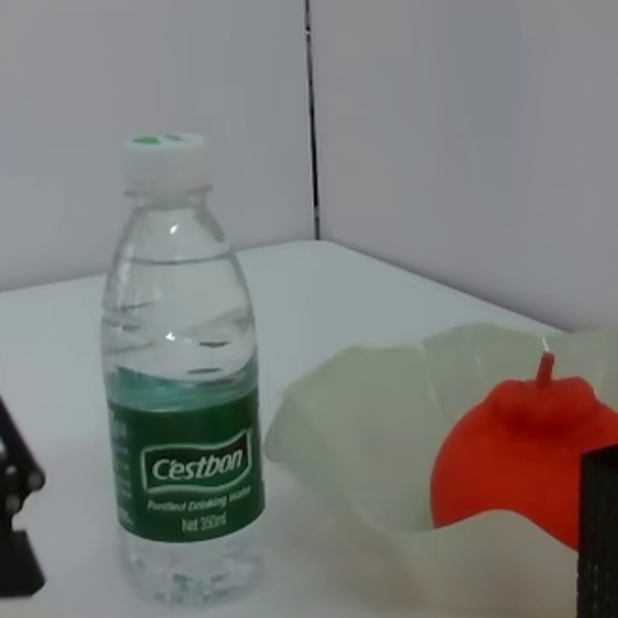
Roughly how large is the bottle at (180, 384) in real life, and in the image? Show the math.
Real size ≈ 17.9 cm
Edge pixels: (167, 136), (192, 603)
Apparent size = √((192 − 167)² + (603 − 136)²) = 468 px
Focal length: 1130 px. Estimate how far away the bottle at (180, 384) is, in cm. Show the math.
Depth = focal length × real size ÷ apparent size = 1130 × 17.9 ÷ 468 = 43.2 cm
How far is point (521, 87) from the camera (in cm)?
75.4
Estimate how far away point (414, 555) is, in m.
0.39
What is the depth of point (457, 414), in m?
0.55
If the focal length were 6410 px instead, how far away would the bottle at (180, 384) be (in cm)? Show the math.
Depth = focal length × real size ÷ apparent size = 6410 × 17.9 ÷ 468 = 245.2 cm
